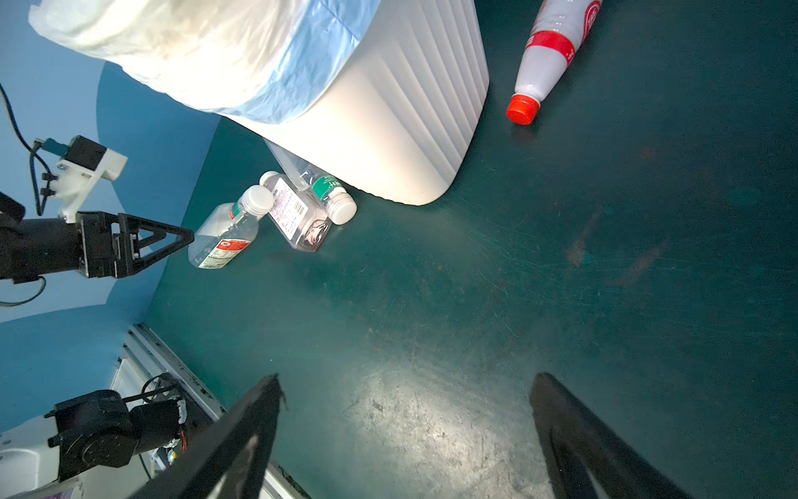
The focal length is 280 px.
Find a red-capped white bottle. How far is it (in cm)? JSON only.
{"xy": [549, 56], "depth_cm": 27.9}
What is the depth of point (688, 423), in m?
0.20
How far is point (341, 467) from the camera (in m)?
0.32
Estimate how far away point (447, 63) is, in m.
0.24
